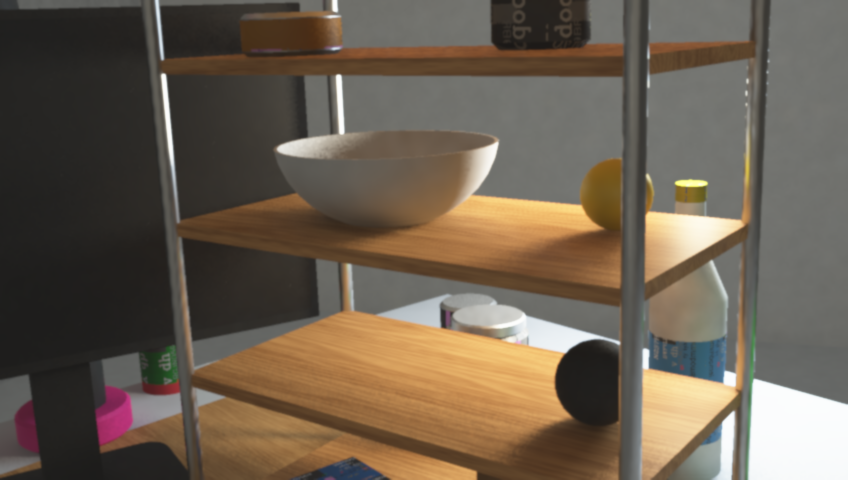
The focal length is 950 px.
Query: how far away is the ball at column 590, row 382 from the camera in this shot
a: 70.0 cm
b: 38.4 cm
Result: a: 70.0 cm
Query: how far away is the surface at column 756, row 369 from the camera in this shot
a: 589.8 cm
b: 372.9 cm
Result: b: 372.9 cm
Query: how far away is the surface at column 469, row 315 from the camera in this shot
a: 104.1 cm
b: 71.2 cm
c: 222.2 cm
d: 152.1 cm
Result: a: 104.1 cm
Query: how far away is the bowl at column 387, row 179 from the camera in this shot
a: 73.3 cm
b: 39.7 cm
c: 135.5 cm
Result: a: 73.3 cm
